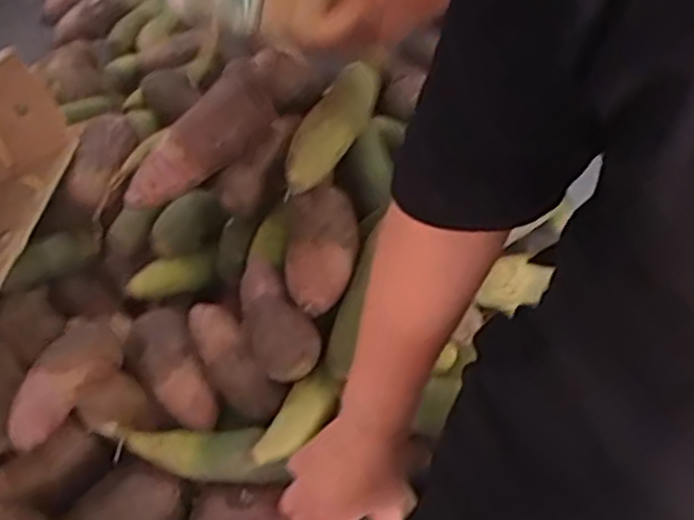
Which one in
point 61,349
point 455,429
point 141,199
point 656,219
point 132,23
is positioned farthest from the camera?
point 132,23

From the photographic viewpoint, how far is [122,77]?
1.27 metres

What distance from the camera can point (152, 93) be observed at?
3.822 ft

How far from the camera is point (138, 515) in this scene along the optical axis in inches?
25.33

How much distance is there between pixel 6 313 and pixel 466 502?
2.053 ft

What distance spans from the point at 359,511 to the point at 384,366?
4.62 inches

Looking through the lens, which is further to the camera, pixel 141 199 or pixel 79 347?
pixel 141 199

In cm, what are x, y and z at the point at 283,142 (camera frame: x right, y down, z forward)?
(-7.6, -13.2, 80.0)

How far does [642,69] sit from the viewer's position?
22.1 centimetres

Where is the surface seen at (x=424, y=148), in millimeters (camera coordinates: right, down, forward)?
(41, -61, 392)

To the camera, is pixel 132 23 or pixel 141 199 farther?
pixel 132 23

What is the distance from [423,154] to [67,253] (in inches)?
24.07

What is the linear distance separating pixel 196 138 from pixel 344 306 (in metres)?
0.24

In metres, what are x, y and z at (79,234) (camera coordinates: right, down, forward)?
(-0.343, -0.032, 0.869)

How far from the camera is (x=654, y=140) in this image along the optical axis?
0.754 ft

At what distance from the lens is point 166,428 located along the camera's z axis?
67.8 cm

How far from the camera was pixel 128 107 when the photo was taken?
1172mm

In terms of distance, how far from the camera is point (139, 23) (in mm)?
1353

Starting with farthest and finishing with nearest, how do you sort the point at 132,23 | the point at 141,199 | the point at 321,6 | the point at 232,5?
the point at 132,23 → the point at 141,199 → the point at 321,6 → the point at 232,5

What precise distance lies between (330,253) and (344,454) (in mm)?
245

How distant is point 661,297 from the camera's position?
27.5 centimetres

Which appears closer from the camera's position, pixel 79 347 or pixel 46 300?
pixel 79 347

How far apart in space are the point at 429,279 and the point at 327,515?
18.9 cm
